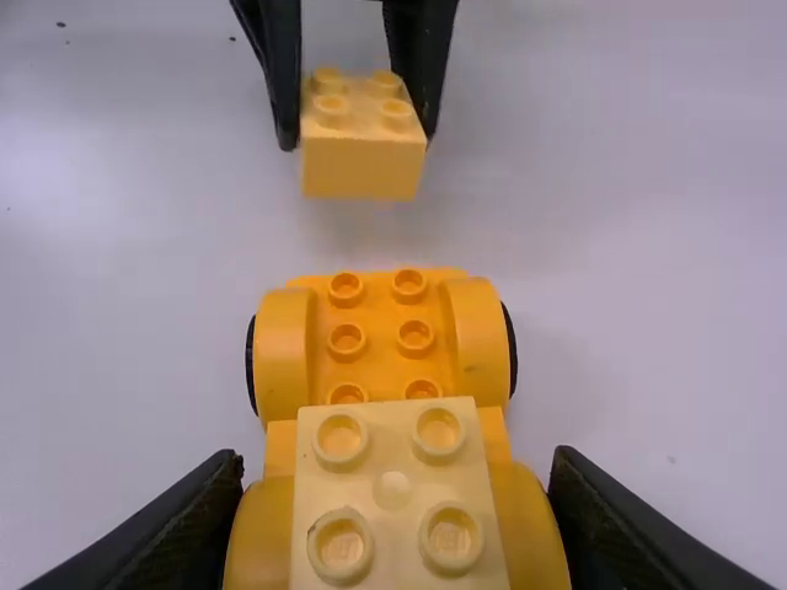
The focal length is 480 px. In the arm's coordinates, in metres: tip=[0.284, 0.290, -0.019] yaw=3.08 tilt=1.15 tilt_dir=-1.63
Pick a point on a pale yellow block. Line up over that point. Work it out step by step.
Pale yellow block: pixel (391, 493)
Going straight down, the gripper lands at: (398, 477)
Error right in the picture ≈ -0.001 m
Error up in the picture ≈ -0.009 m
Picture right, in the arm's axes = (cos(yaw), sin(yaw)) = (cos(3.08), sin(3.08)) = (-0.998, 0.062)
Picture up, in the arm's axes = (-sin(yaw), cos(yaw)) = (-0.062, -0.998)
Move = error right * picture right + error up * picture up = -0.001 * (-0.998, 0.062) + (-0.009) * (-0.062, -0.998) = (0.002, 0.009) m
New position = tip + move = (0.284, 0.290) + (0.002, 0.009) = (0.286, 0.299) m
Length of the move = sqrt(0.002^2 + 0.009^2) = 0.009 m
Lined up before the move (within 0.02 m)? 0.009 < 0.02, so yes
